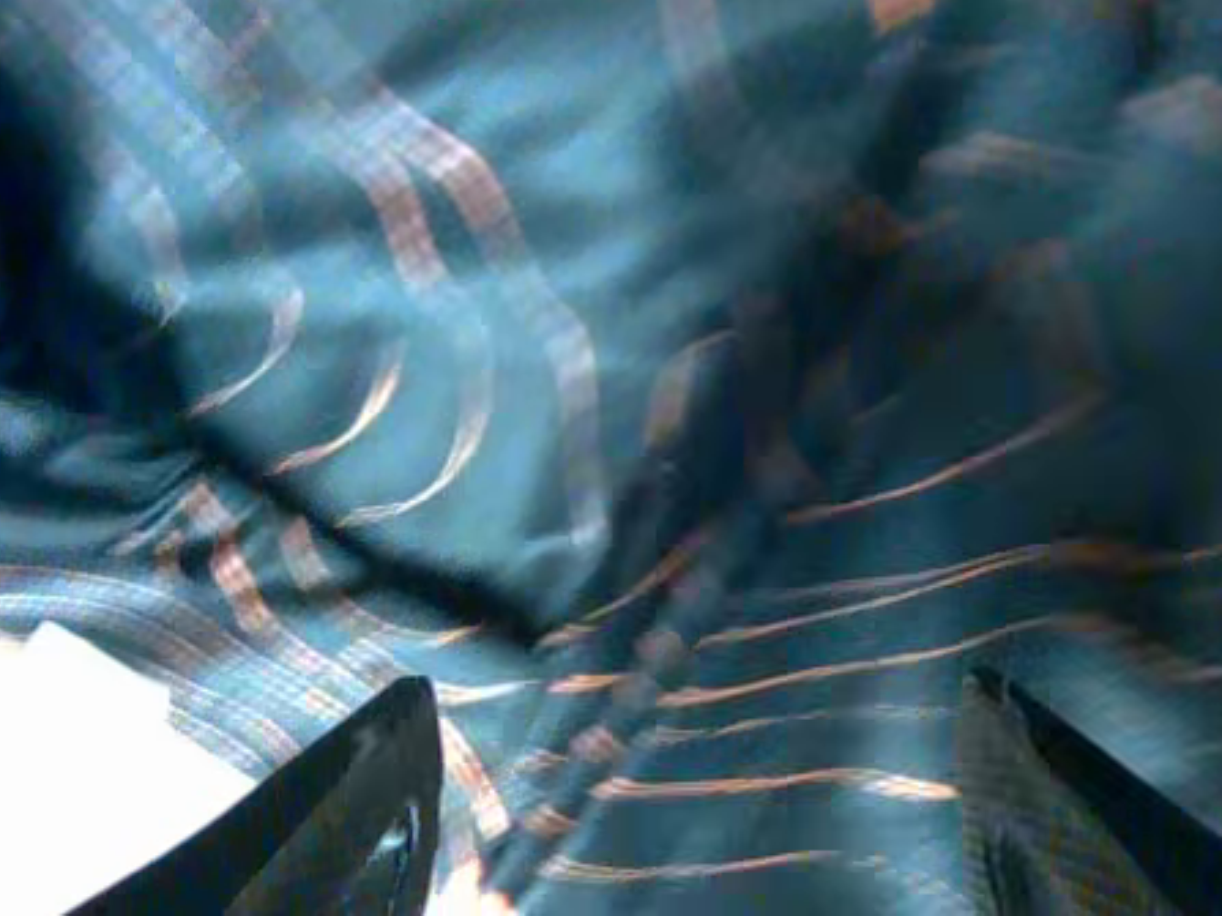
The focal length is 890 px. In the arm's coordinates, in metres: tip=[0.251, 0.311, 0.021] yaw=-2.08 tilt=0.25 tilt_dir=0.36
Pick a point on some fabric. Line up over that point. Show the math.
Fabric: at (728, 343)
Where the gripper would land: (734, 614)
Offset right in the picture ≈ -0.001 m
Offset up in the picture ≈ 0.039 m
Picture right, in the arm's axes = (cos(yaw), sin(yaw)) = (cos(-2.08), sin(-2.08)) = (-0.487, -0.873)
Picture up, in the arm's axes = (-sin(yaw), cos(yaw)) = (0.873, -0.487)
Move = offset right × picture right + offset up × picture up = -0.001 × (-0.487, -0.873) + 0.039 × (0.873, -0.487) = (0.035, -0.018) m
Target = tip + move = (0.251, 0.311) + (0.035, -0.018) = (0.286, 0.293) m
Distance to move = √(0.035² + (-0.018)²) = 0.039 m
Lined up before the move (within 0.02 m)? 0.039 ≥ 0.02, so no
